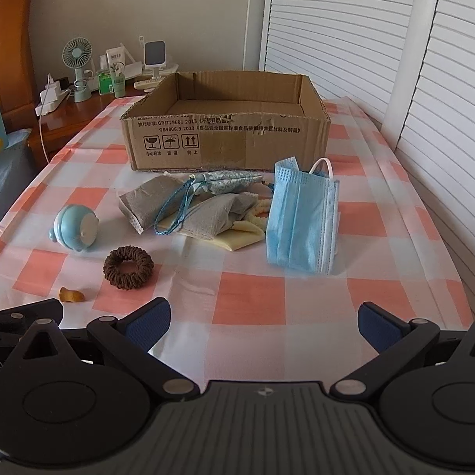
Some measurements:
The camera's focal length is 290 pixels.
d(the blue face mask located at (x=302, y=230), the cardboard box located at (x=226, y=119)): 16 cm.
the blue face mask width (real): 6 cm.
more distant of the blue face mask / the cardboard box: The cardboard box.
